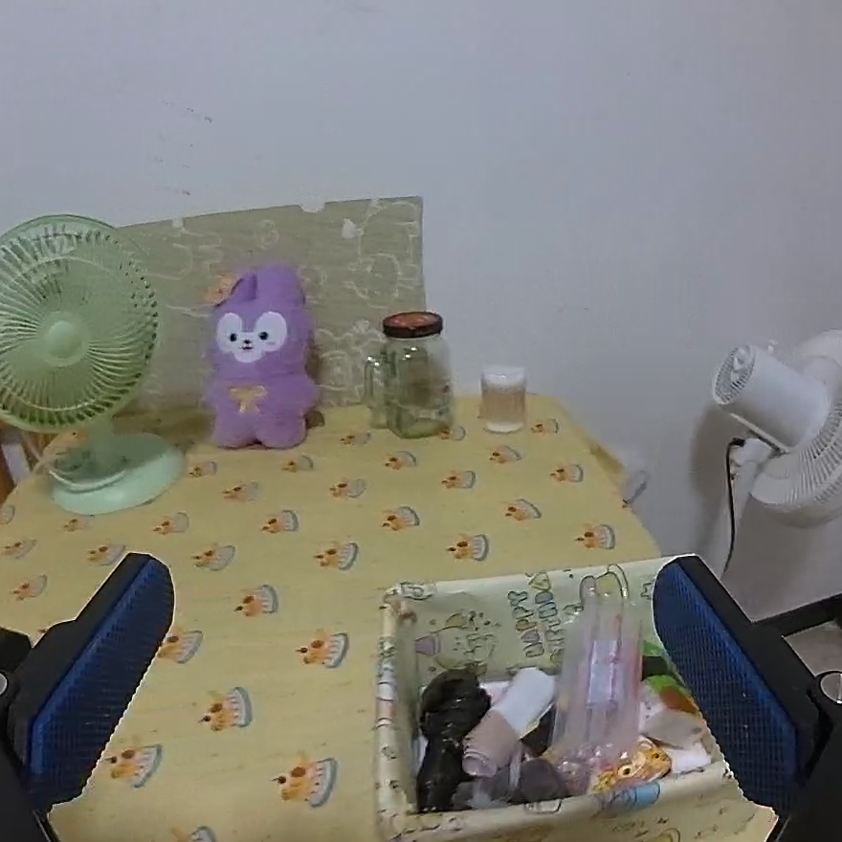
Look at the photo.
<question>To move the patterned fabric box located at (542, 818) onto the spot where the white floor fan located at (807, 415) is, which way and how far in camera left/right, up/down and forward/back?
1: left by 478 millimeters / up by 139 millimeters / forward by 477 millimeters
2: left by 478 millimeters / down by 139 millimeters / forward by 477 millimeters
3: right by 478 millimeters / down by 139 millimeters / forward by 477 millimeters
4: right by 478 millimeters / up by 139 millimeters / forward by 477 millimeters</question>
<answer>4</answer>
<question>Is the purple plush rabbit located up or down from the patterned fabric box located at (542, 818), as seen in the picture?
1: down
2: up</question>
<answer>2</answer>
<question>Which horizontal direction does the purple plush rabbit take toward the patterned fabric box located at (542, 818) in this image, right or left?
1: left
2: right</question>
<answer>2</answer>
<question>versus the purple plush rabbit, is the patterned fabric box located at (542, 818) farther or closer in camera depth?
1: closer
2: farther</question>
<answer>1</answer>
